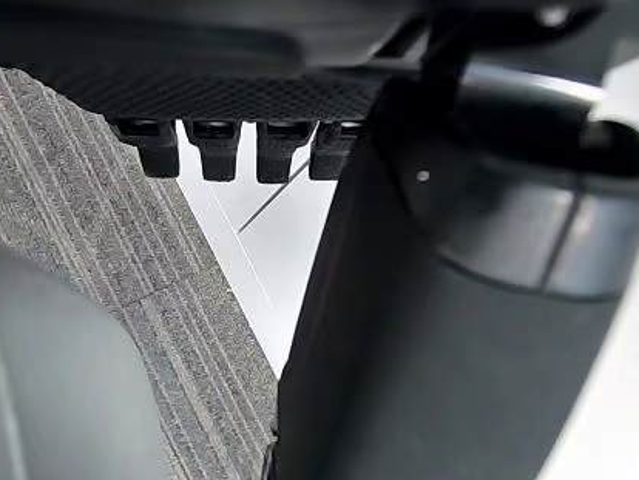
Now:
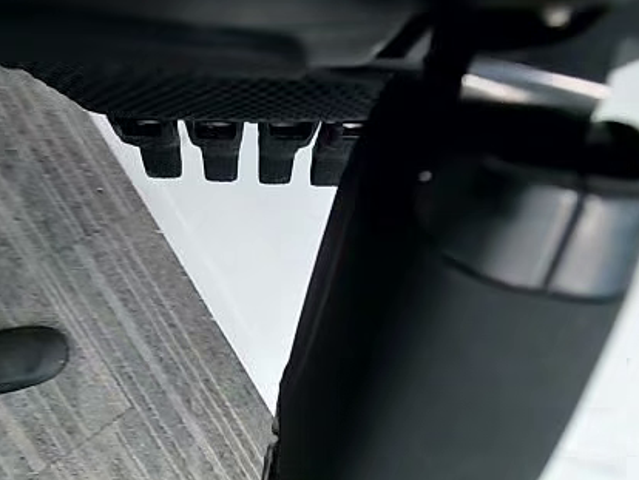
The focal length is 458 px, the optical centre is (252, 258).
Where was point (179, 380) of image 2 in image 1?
[240, 455]
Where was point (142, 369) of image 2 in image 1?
[201, 440]
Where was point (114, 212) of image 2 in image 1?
[186, 267]
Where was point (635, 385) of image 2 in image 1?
out of view
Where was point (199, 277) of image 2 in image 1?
[269, 341]
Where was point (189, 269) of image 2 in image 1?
[257, 332]
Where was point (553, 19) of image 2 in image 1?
on the gripper
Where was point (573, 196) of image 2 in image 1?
on the gripper
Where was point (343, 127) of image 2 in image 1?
on the gripper
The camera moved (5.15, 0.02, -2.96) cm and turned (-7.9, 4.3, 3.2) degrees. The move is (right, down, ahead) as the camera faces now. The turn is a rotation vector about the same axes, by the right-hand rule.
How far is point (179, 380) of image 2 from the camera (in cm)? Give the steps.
Same point in image 1: (240, 455)
Lens distortion: small
Corrected for the turn = (240, 455) rotated by (7.9, -4.3, -3.2) degrees = (216, 386)
Disparity in x = 216 - 179 = 37 px
Pixels from centre = 216 - 252 = -36 px
Depth = (focal length · move right - pixels from centre · move ahead) / disparity = (458 · 5.15 - (-36) · (-2.96)) / 37 = (2358.7 - 106.56) / 37 = 2252.14 / 37 = 60.9 cm
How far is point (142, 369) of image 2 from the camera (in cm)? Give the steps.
Same point in image 1: (201, 440)
Lens distortion: small
Corrected for the turn = (201, 440) rotated by (7.9, -4.3, -3.2) degrees = (177, 375)
Disparity in x = 177 - 142 = 35 px
Pixels from centre = 177 - 252 = -75 px
Depth = (focal length · move right - pixels from centre · move ahead) / disparity = (458 · 5.15 - (-75) · (-2.96)) / 35 = (2358.7 - 222) / 35 = 2136.7 / 35 = 61.0 cm
